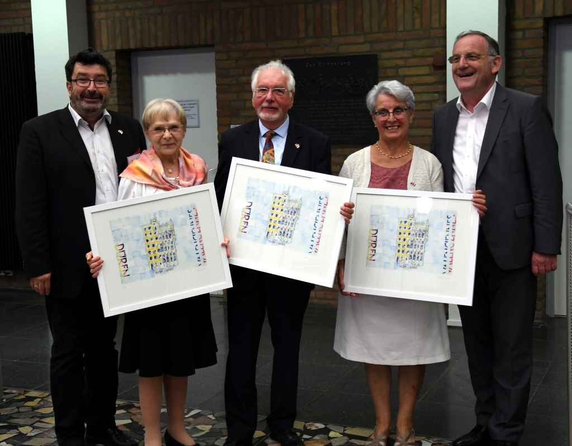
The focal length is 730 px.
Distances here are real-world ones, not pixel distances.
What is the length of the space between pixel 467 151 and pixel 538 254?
0.68 meters

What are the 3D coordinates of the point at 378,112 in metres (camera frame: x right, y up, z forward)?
(0.50, 0.60, 3.96)

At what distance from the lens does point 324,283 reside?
12.4 ft

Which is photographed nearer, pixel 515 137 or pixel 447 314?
pixel 515 137

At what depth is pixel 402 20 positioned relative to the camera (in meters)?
7.17

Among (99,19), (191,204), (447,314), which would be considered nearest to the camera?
(191,204)

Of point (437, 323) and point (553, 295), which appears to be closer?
point (437, 323)

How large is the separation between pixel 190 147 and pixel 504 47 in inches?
145

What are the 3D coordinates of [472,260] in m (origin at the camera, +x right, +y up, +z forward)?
(0.99, -0.20, 3.85)

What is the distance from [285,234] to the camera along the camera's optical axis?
3.91 meters

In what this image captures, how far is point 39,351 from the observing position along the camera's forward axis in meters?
6.45

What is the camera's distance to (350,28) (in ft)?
24.2

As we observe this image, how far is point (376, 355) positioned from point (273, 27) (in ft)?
15.1

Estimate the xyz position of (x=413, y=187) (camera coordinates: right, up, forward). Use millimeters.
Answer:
(695, 194, 3990)

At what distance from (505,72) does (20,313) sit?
556 cm

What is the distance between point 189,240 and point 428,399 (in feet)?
7.17

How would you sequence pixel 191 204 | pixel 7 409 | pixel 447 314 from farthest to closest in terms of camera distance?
pixel 447 314
pixel 7 409
pixel 191 204

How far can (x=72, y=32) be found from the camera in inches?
320

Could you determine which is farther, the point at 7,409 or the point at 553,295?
the point at 553,295

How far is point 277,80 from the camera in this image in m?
3.98

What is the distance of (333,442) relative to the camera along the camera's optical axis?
4312 mm

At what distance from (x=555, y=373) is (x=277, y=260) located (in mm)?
2779

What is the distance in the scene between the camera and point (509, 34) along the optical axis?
676 cm
